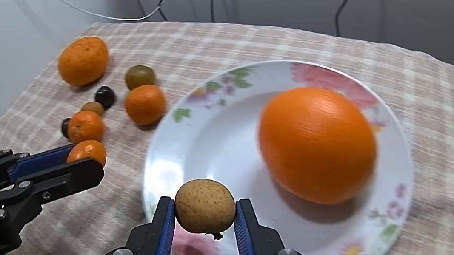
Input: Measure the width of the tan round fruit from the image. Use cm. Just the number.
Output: 2.8
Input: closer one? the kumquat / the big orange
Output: big orange
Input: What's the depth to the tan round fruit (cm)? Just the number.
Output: 10.9
